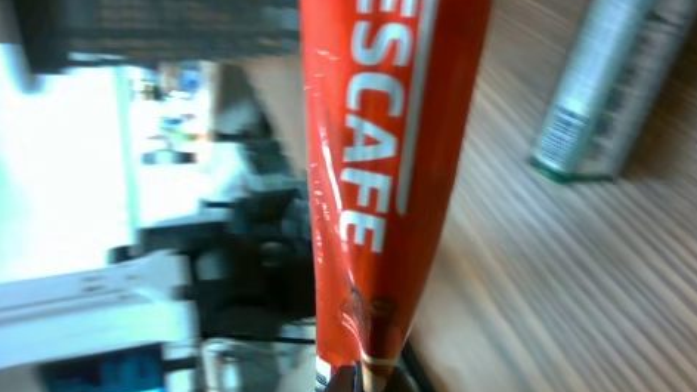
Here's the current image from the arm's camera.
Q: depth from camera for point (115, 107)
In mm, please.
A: 2687
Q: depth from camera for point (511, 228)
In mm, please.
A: 281
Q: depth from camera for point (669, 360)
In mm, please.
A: 195
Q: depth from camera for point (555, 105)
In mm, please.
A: 203
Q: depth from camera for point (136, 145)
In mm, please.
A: 2653
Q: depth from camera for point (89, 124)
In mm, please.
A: 2708
